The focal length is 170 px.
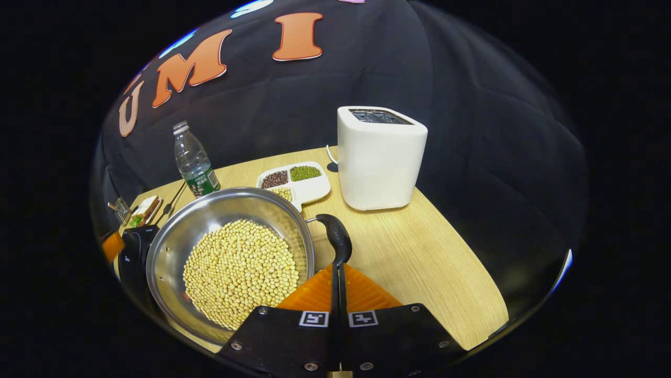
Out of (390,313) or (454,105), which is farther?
(454,105)

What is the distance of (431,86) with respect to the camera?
0.42m

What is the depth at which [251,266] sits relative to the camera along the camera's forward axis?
188 millimetres

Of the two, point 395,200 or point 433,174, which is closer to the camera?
point 395,200

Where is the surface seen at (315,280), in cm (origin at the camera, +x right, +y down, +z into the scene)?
(-1.6, 7.4, 11.0)

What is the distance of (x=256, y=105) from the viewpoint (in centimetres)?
44.5

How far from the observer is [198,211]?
0.711 feet

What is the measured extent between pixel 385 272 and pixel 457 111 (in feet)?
2.01

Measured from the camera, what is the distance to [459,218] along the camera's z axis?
56.5 centimetres

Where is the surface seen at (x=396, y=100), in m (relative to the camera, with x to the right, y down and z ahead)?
(0.224, -0.393, 0.515)

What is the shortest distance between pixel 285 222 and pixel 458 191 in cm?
64.1

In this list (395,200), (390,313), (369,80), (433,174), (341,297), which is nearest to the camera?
(390,313)

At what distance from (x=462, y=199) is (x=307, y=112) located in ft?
2.27

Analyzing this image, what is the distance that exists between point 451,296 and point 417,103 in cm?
65.7

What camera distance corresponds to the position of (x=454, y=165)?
52.1cm

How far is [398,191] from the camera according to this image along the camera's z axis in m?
0.25

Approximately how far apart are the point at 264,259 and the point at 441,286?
0.24m

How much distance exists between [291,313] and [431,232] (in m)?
0.25

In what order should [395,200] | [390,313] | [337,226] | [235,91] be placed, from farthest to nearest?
[235,91] → [395,200] → [337,226] → [390,313]

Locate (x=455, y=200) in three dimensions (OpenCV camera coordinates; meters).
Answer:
(0.486, 0.034, 0.564)

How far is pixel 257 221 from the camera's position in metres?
0.25

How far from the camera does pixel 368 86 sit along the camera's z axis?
0.49 metres

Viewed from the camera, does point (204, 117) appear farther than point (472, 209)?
No
